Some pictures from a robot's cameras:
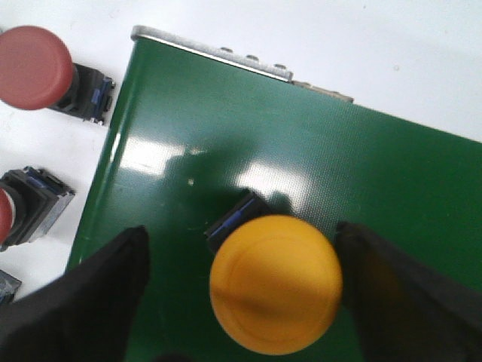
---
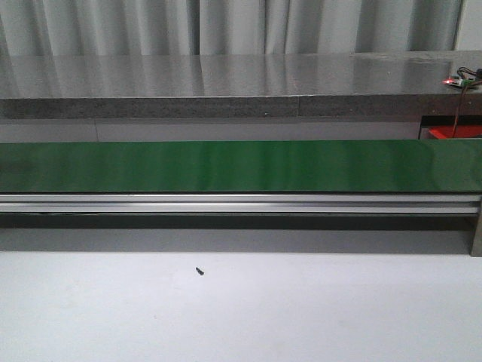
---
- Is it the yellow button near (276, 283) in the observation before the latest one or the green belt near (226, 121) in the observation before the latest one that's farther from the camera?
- The green belt, it's more distant.
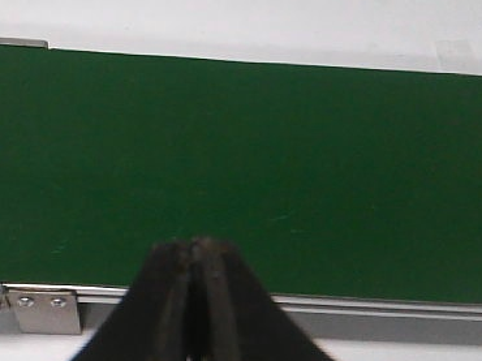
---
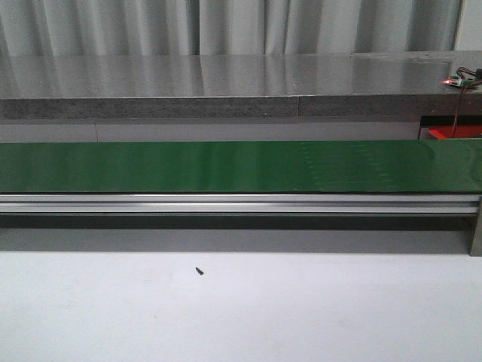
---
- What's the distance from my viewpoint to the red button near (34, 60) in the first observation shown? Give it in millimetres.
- About 168 millimeters from the camera.
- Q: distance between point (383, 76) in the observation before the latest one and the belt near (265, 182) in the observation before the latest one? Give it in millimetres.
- Roughly 111 millimeters in a straight line.
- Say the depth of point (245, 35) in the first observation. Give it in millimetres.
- The depth is 250 millimeters.
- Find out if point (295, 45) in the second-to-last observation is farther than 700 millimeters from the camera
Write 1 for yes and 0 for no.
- 0
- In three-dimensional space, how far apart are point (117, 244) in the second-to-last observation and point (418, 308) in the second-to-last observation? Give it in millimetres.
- ~154 millimeters
